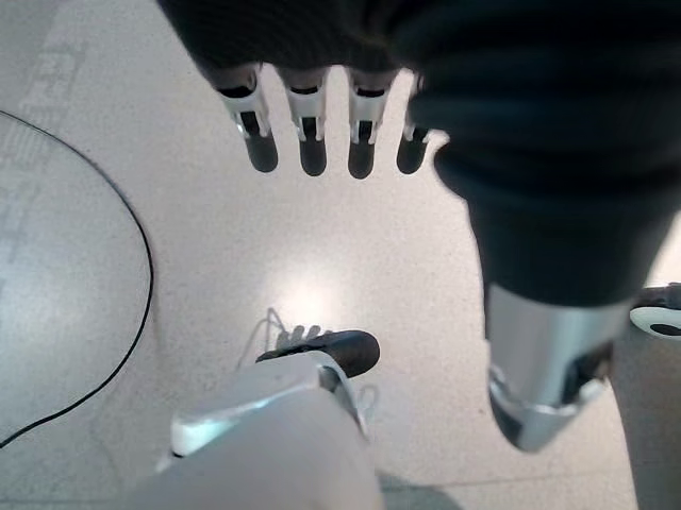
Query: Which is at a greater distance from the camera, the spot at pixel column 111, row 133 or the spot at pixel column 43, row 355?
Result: the spot at pixel column 111, row 133
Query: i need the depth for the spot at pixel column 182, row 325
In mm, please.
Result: 509 mm
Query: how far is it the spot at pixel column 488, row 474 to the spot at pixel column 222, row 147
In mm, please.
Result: 712 mm
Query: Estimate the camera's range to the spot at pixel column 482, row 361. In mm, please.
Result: 564 mm
